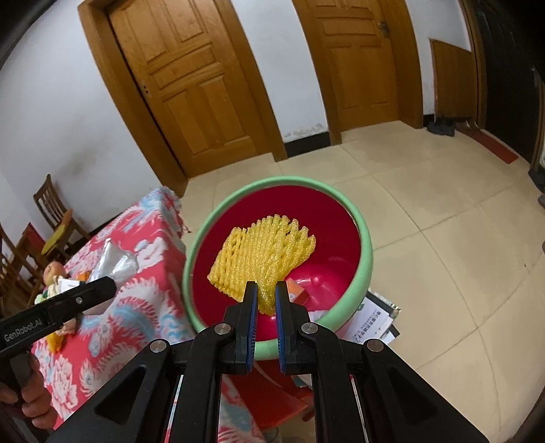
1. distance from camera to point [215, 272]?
157 mm
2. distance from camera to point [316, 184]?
273 mm
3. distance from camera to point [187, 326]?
186 mm
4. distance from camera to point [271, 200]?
328 mm
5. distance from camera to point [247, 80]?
1135 mm
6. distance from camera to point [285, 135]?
1368 mm
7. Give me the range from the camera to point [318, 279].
443 mm
